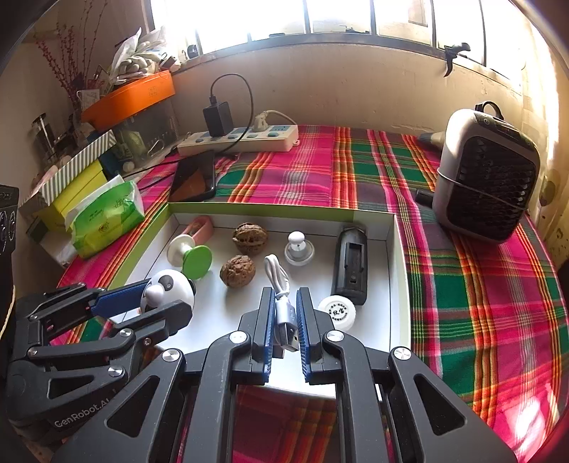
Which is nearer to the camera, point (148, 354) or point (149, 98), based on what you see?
point (148, 354)

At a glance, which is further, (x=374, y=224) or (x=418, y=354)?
(x=374, y=224)

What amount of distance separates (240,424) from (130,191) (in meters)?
0.31

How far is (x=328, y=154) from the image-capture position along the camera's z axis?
0.33 meters

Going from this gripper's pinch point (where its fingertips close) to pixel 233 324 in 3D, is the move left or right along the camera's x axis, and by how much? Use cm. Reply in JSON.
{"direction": "left", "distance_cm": 4.0}

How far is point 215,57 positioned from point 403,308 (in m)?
0.61

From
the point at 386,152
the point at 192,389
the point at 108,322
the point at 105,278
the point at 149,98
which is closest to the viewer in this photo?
the point at 192,389

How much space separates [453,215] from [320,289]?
0.518 feet

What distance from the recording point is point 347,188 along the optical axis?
0.26 m

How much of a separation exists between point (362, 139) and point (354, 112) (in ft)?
0.34

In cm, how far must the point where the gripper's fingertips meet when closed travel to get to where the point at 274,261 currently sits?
2.4

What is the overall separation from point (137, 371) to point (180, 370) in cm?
3.5

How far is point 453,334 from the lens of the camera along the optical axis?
0.405ft

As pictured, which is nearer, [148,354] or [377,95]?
[148,354]

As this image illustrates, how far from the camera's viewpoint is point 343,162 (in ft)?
1.02

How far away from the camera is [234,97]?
452 millimetres

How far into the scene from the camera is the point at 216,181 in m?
0.31

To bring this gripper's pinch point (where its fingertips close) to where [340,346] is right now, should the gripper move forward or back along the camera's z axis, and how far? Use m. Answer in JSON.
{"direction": "back", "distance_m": 0.057}

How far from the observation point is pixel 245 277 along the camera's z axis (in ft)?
0.56

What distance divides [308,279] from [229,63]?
521mm

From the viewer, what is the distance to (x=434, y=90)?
0.30 m

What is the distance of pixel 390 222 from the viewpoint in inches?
6.99

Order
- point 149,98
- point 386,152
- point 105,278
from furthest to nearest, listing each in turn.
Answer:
point 149,98 → point 386,152 → point 105,278

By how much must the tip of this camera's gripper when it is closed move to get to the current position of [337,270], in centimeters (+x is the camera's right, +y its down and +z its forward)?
(4.0, -1.3, 3.2)

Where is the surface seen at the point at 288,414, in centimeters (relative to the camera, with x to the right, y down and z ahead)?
(0.4, 11.5, 11.1)

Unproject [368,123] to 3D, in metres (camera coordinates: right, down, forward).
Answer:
(0.195, -0.262, 0.421)

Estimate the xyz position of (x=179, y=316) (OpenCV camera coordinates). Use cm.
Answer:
(-6.3, 4.7, 11.7)
